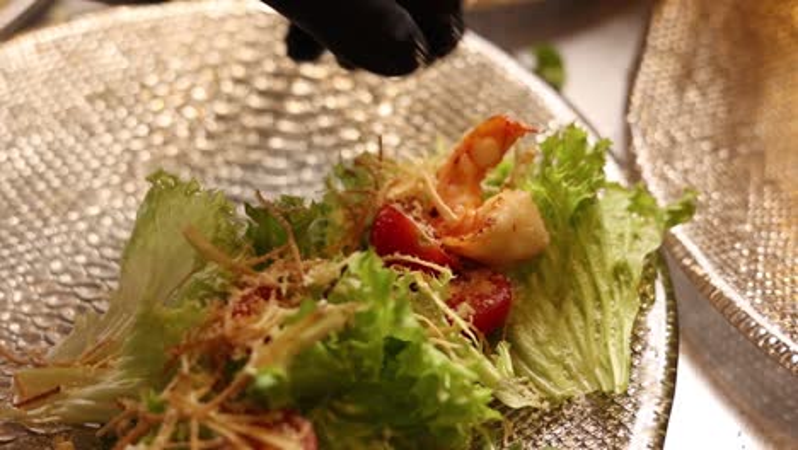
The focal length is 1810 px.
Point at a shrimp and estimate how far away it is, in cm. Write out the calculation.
Location: (493, 215)
Opposite edges: (476, 128), (498, 265)
Span in pixels = √((498 - 476)² + (265 - 128)²) = 139 px
True span ≈ 4.9 cm
Depth = focal length · true span / span in pixels = 1810 · 4.9 / 139 = 63.8 cm
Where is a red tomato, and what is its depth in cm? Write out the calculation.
Location: (406, 239)
Opposite edges: (374, 220), (454, 266)
Span in pixels = √((454 - 374)² + (266 - 220)²) = 92 px
True span ≈ 3.3 cm
Depth = focal length · true span / span in pixels = 1810 · 3.3 / 92 = 64.9 cm
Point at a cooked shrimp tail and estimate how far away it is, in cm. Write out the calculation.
Location: (476, 161)
Opposite edges: (445, 201), (510, 120)
Span in pixels = √((510 - 445)² + (201 - 120)²) = 104 px
True span ≈ 3.8 cm
Depth = focal length · true span / span in pixels = 1810 · 3.8 / 104 = 66.1 cm
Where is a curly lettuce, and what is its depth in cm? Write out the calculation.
Location: (582, 270)
Opposite edges: (561, 399), (602, 140)
Span in pixels = √((602 - 561)² + (399 - 140)²) = 262 px
True span ≈ 9.5 cm
Depth = focal length · true span / span in pixels = 1810 · 9.5 / 262 = 65.6 cm
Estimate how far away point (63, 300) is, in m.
0.66
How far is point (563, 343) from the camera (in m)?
0.63
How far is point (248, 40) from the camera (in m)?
0.77
